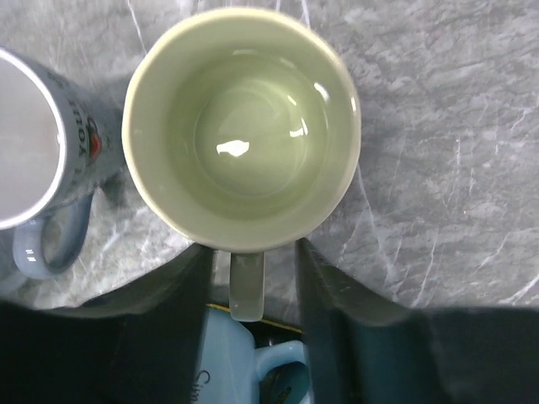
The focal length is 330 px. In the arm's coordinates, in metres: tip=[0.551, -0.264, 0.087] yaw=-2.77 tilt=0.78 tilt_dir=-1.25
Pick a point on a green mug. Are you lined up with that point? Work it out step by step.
Green mug: at (242, 125)
Where the gripper would land, going straight down: (255, 243)
Offset right in the image ≈ -0.008 m
Offset up in the image ≈ 0.057 m
Image right, in the arm's axes = (cos(yaw), sin(yaw)) = (cos(-2.77), sin(-2.77)) = (-0.932, -0.363)
Image up, in the arm's axes = (-sin(yaw), cos(yaw)) = (0.363, -0.932)
Move = offset right × image right + offset up × image up = -0.008 × (-0.932, -0.363) + 0.057 × (0.363, -0.932) = (0.028, -0.050) m
New position = tip + move = (0.551, -0.264) + (0.028, -0.050) = (0.579, -0.314) m
Distance to move = √(0.028² + (-0.050)²) = 0.057 m
Lined up (within 0.02 m)? 0.057 ≥ 0.02, so no
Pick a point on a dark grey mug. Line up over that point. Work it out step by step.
Dark grey mug: at (61, 138)
Where the gripper would land, going straight down: (255, 243)
Offset right in the image ≈ -0.071 m
Offset up in the image ≈ 0.044 m
Image right, in the arm's axes = (cos(yaw), sin(yaw)) = (cos(-2.77), sin(-2.77)) = (-0.932, -0.363)
Image up, in the arm's axes = (-sin(yaw), cos(yaw)) = (0.363, -0.932)
Move = offset right × image right + offset up × image up = -0.071 × (-0.932, -0.363) + 0.044 × (0.363, -0.932) = (0.082, -0.015) m
New position = tip + move = (0.551, -0.264) + (0.082, -0.015) = (0.633, -0.279) m
Distance to move = √(0.082² + (-0.015)²) = 0.083 m
Lined up already (within 0.02 m)? 0.083 ≥ 0.02, so no
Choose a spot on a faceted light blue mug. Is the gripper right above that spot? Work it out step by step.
Faceted light blue mug: at (231, 370)
Where the gripper would land, going straight down: (255, 243)
Offset right in the image ≈ -0.012 m
Offset up in the image ≈ -0.066 m
Image right, in the arm's axes = (cos(yaw), sin(yaw)) = (cos(-2.77), sin(-2.77)) = (-0.932, -0.363)
Image up, in the arm's axes = (-sin(yaw), cos(yaw)) = (0.363, -0.932)
Move = offset right × image right + offset up × image up = -0.012 × (-0.932, -0.363) + (-0.066) × (0.363, -0.932) = (-0.013, 0.066) m
New position = tip + move = (0.551, -0.264) + (-0.013, 0.066) = (0.538, -0.198) m
Distance to move = √((-0.013)² + 0.066²) = 0.067 m
Lined up (within 0.02 m)? 0.067 ≥ 0.02, so no
